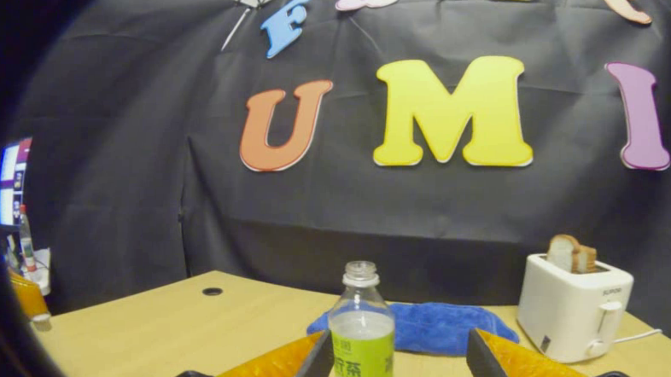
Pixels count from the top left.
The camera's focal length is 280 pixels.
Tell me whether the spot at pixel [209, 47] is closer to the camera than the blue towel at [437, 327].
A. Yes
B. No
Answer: B
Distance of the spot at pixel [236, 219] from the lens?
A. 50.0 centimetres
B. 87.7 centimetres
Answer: B
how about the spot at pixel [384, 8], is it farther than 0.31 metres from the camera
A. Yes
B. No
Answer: A
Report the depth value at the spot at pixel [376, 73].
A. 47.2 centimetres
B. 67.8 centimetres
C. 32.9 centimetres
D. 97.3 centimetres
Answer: B
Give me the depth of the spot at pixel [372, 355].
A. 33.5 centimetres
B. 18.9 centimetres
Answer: B
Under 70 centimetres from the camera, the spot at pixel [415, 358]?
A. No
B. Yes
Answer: B
